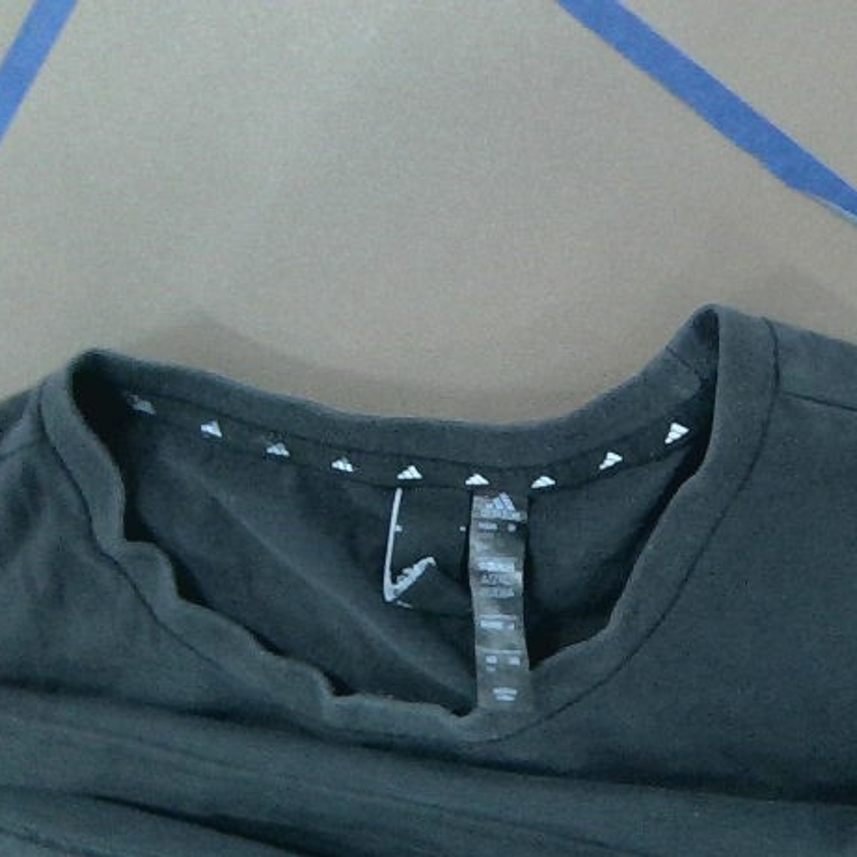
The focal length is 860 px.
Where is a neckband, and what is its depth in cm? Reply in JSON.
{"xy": [720, 353], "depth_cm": 21.9}
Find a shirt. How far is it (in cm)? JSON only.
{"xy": [774, 619], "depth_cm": 23.4}
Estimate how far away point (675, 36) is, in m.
0.227
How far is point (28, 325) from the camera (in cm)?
25.4
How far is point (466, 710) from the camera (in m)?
0.247
